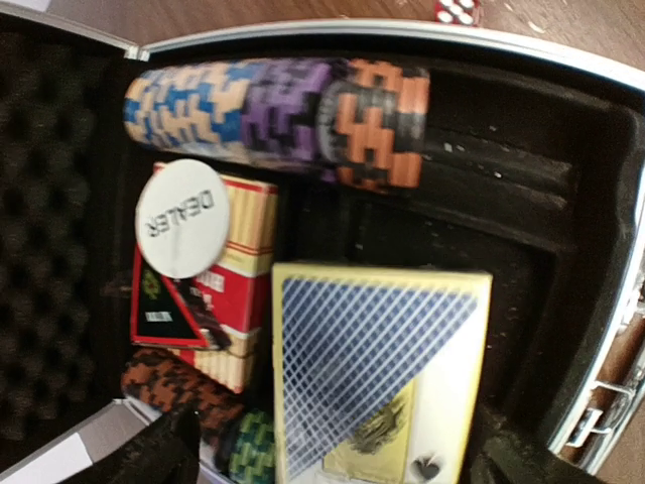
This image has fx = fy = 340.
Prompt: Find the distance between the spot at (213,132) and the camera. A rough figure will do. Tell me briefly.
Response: The z-distance from the camera to the spot at (213,132) is 4 inches.

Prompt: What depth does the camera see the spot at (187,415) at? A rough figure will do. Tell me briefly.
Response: The spot at (187,415) is at a depth of 3 inches.

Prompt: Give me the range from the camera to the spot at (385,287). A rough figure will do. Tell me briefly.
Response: In this image, the depth of the spot at (385,287) is roughly 4 inches.

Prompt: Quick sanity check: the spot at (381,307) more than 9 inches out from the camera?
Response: no

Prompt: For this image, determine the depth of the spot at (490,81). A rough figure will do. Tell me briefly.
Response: The spot at (490,81) lies at roughly 3 inches from the camera.

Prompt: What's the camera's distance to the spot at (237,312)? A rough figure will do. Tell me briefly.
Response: Along the camera's viewing axis, the spot at (237,312) is 5 inches out.

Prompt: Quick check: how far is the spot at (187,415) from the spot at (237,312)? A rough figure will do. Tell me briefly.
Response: A string stretched from the spot at (187,415) to the spot at (237,312) would measure 2 inches.

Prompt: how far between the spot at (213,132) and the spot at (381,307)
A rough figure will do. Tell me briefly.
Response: Measured point to point, the spot at (213,132) and the spot at (381,307) are 3 inches apart.

